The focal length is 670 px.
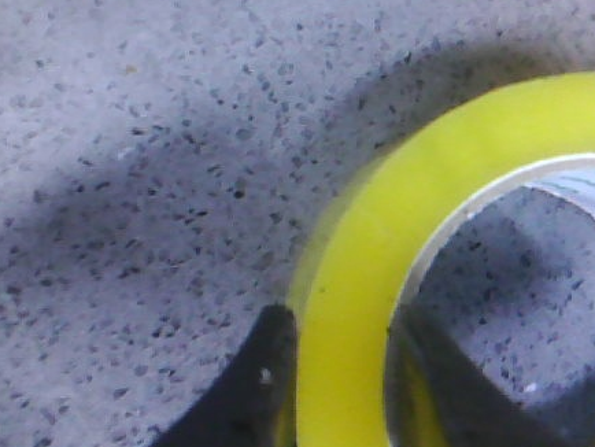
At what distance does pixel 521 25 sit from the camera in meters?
0.162

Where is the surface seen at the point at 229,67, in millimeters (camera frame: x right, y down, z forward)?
(-16, -36, 157)

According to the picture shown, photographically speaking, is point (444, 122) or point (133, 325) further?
point (133, 325)

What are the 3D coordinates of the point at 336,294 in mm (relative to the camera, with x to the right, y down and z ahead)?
(6, 11, 108)

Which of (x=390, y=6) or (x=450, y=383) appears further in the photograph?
(x=390, y=6)

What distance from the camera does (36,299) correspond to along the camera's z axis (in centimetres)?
15.4

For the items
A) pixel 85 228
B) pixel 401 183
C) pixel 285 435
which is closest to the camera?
pixel 285 435

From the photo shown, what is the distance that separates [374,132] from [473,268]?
41 mm

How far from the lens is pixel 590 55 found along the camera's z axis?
16.4cm

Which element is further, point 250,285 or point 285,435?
point 250,285

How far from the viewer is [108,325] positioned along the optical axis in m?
0.156

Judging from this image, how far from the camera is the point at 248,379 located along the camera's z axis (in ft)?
0.293

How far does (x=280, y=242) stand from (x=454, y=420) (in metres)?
0.087

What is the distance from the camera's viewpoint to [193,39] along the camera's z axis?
156 mm

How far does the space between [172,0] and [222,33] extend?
0.52 inches

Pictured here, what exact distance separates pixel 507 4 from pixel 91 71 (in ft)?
0.327

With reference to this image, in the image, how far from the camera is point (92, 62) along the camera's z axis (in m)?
0.154

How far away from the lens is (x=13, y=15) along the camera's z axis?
0.499 ft

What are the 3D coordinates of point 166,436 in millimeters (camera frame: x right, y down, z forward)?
(-14, 23, 76)

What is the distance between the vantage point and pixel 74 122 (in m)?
0.154

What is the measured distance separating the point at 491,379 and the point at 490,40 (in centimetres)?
8.3

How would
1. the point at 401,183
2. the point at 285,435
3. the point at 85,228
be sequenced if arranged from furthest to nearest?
1. the point at 85,228
2. the point at 401,183
3. the point at 285,435

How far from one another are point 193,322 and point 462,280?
2.53 inches
